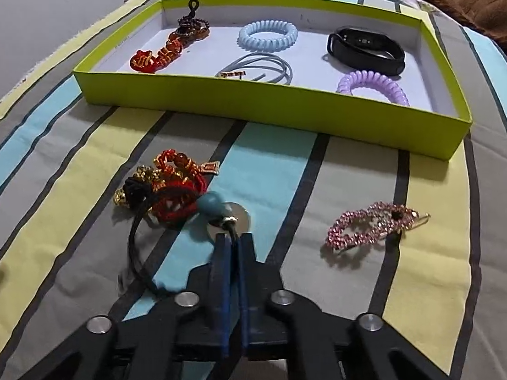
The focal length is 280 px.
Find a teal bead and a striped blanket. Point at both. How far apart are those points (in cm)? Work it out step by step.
Teal bead: pixel (210, 204), depth ≈ 13.0 cm
Striped blanket: pixel (14, 270), depth ≈ 12.7 cm
Difference across the image ≈ 13.0 cm
Depth difference = 13.0 - 12.7 = 0.3 cm
Distance = sqrt(difference across the image^2 + depth difference^2) = sqrt(13.0^2 + 0.3^2) = 13.0 cm
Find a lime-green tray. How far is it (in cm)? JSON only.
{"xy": [406, 128], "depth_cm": 13.3}
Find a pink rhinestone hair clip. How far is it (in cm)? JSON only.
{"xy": [386, 217], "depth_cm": 12.2}
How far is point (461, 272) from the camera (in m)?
0.10
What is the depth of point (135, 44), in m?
0.25
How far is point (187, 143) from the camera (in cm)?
17.0
